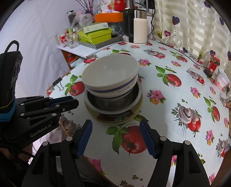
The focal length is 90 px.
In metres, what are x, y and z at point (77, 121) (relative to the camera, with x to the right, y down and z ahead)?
(-0.102, 0.065, 0.219)

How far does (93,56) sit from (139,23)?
0.312 metres

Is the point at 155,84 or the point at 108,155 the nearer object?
the point at 108,155

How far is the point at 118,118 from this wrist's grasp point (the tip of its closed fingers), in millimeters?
54

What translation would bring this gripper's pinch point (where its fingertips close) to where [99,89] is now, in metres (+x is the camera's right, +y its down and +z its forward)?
(-0.025, -0.050, 0.005)

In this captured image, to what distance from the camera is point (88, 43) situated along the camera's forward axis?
47.8cm

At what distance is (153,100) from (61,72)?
1166 mm

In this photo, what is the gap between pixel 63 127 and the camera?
0.209 metres

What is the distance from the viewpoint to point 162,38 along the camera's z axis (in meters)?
0.472

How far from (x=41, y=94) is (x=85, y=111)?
110.7 cm

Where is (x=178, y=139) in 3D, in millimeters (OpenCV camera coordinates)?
(158, 104, 163)

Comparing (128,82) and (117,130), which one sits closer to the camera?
(128,82)

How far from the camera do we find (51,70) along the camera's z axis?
855 mm

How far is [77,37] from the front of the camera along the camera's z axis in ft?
1.926

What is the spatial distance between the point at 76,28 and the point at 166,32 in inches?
32.36

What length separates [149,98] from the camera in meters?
0.241

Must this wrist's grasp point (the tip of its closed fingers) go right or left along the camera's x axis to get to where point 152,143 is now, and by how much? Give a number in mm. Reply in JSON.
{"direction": "right", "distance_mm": 34}

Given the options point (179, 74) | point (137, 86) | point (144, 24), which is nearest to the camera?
point (137, 86)

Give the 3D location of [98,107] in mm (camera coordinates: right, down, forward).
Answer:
(-35, 21, 188)

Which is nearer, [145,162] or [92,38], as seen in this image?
[145,162]

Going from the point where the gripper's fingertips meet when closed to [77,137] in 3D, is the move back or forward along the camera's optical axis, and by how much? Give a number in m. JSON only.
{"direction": "back", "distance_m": 0.056}

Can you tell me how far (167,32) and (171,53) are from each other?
211 mm

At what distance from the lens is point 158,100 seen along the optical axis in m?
0.232

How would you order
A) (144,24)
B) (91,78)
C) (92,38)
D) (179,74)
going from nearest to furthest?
(91,78) < (179,74) < (144,24) < (92,38)

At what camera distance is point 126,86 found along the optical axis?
0.462ft

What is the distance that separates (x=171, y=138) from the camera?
0.168 m

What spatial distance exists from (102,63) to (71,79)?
20.6 centimetres
